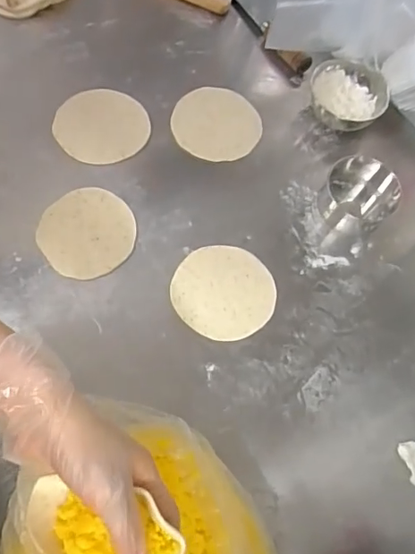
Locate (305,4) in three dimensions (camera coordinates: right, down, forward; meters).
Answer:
(0.132, -0.368, 0.673)

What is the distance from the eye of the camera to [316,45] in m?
0.746

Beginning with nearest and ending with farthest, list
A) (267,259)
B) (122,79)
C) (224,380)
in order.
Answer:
(224,380), (267,259), (122,79)

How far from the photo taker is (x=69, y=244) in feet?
2.020

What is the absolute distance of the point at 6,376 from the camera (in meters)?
0.302

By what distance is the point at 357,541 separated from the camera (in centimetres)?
53.5

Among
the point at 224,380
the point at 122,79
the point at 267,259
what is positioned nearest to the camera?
the point at 224,380

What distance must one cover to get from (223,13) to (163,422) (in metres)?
0.658

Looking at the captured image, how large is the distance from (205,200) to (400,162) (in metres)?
0.305

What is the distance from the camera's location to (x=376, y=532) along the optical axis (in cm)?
53.9

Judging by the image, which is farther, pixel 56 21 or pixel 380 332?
pixel 56 21

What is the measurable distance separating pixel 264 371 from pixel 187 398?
96mm

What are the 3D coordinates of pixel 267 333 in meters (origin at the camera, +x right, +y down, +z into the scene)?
(0.073, 0.069, 0.608)

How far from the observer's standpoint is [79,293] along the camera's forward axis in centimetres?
60.5

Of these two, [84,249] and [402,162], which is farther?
[402,162]

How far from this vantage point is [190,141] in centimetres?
69.4

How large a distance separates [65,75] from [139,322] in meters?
0.392

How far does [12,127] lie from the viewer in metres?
0.678

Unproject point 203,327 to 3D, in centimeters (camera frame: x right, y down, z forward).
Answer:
(-0.5, 6.0, 59.7)

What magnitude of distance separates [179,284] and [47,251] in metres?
0.168

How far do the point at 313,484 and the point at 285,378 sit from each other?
0.118m

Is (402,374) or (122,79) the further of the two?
(122,79)

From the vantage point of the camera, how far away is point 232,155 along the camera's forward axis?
69.7 cm
